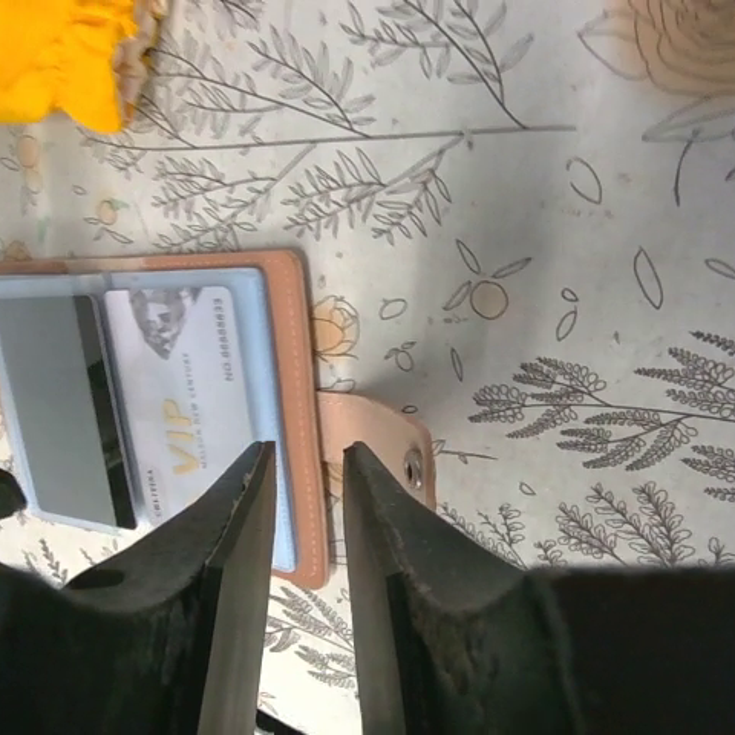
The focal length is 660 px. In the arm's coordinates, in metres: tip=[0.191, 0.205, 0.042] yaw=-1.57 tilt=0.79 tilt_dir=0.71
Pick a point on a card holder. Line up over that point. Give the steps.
Card holder: at (351, 420)
Where the gripper would land: (389, 404)
Offset right in the picture ≈ -0.011 m
Offset up in the picture ≈ -0.006 m
Picture right, in the arm's axes = (cos(yaw), sin(yaw)) = (cos(-1.57), sin(-1.57)) = (0.001, -1.000)
Picture up, in the arm's axes = (-sin(yaw), cos(yaw)) = (1.000, 0.001)
Move = offset right × picture right + offset up × picture up = -0.011 × (0.001, -1.000) + (-0.006) × (1.000, 0.001) = (-0.006, 0.011) m
Target = tip + move = (0.191, 0.205) + (-0.006, 0.011) = (0.185, 0.216) m
Length of the move = √((-0.006)² + 0.011²) = 0.013 m
Lined up before moving (within 0.02 m)? 0.013 < 0.02, so yes
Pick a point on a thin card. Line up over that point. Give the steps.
Thin card: at (176, 348)
Where the gripper would land: (389, 404)
Offset right in the picture ≈ -0.069 m
Offset up in the picture ≈ 0.009 m
Picture right, in the arm's axes = (cos(yaw), sin(yaw)) = (cos(-1.57), sin(-1.57)) = (0.001, -1.000)
Picture up, in the arm's axes = (-sin(yaw), cos(yaw)) = (1.000, 0.001)
Move = offset right × picture right + offset up × picture up = -0.069 × (0.001, -1.000) + 0.009 × (1.000, 0.001) = (0.009, 0.069) m
Target = tip + move = (0.191, 0.205) + (0.009, 0.069) = (0.200, 0.274) m
Length of the move = √(0.009² + 0.069²) = 0.070 m
Lined up before moving (within 0.02 m)? 0.070 ≥ 0.02, so no
